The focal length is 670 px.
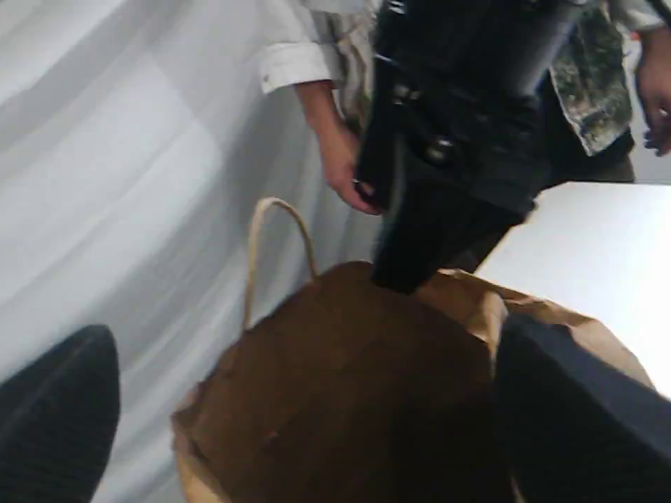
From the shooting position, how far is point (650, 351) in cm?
56.9

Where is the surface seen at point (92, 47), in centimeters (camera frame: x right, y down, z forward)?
(-19.7, -16.6, 53.4)

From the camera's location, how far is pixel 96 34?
53.5 cm

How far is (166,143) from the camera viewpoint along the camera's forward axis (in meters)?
0.569

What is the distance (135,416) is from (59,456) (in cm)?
48.1

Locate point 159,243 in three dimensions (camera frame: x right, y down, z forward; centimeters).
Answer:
(-14.8, -0.7, 55.6)

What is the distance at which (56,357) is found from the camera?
0.098 meters

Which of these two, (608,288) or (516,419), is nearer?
(516,419)

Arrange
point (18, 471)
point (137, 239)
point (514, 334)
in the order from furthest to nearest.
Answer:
point (137, 239), point (514, 334), point (18, 471)

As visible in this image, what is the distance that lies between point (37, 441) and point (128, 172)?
0.490 m

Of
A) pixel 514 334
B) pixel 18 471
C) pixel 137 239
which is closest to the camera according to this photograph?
pixel 18 471

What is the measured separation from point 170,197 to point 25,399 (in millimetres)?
494

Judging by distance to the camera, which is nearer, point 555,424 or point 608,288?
point 555,424

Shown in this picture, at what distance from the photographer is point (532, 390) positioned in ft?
0.328

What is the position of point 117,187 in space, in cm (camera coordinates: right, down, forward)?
(-17.8, -5.2, 54.1)

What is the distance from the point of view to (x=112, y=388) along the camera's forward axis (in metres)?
0.114

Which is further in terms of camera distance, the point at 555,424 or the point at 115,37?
the point at 115,37

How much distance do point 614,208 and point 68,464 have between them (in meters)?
0.730

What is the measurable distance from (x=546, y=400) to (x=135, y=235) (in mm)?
490

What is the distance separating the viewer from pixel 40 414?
8.5cm

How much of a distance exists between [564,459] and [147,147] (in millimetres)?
518

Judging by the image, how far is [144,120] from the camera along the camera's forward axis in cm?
56.1

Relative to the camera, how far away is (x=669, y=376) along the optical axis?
543 millimetres
